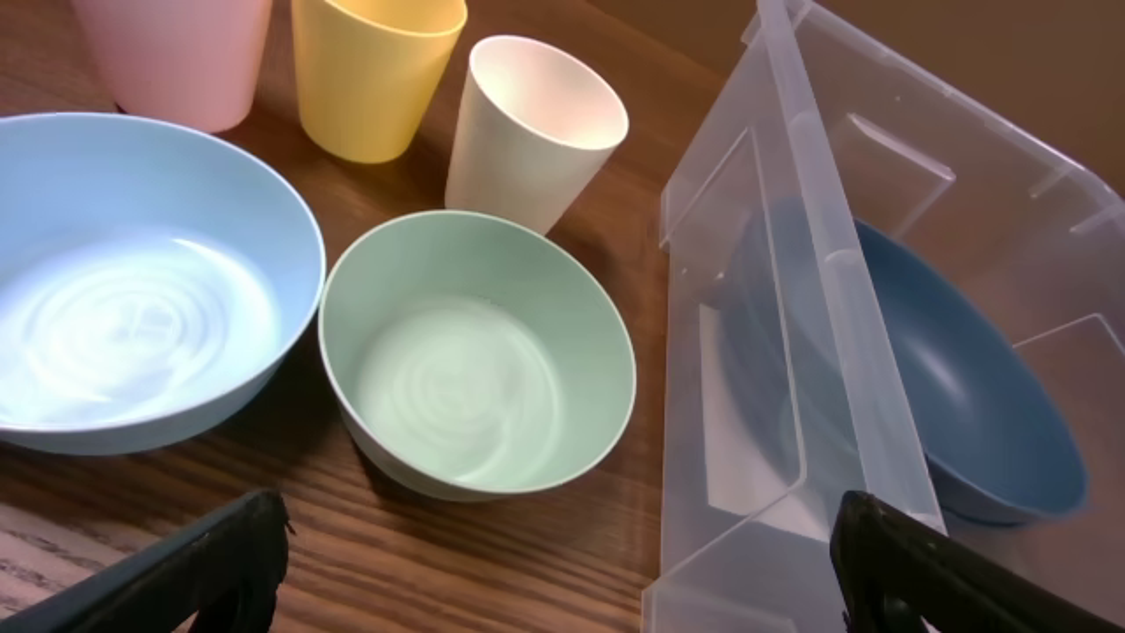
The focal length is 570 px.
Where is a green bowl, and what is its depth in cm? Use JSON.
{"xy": [479, 350], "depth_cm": 25.3}
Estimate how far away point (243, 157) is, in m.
0.21
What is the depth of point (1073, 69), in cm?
53.7
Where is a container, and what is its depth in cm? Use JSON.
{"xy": [981, 208], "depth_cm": 38.6}
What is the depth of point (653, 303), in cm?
32.2
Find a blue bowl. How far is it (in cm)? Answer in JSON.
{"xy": [162, 247], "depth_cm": 21.8}
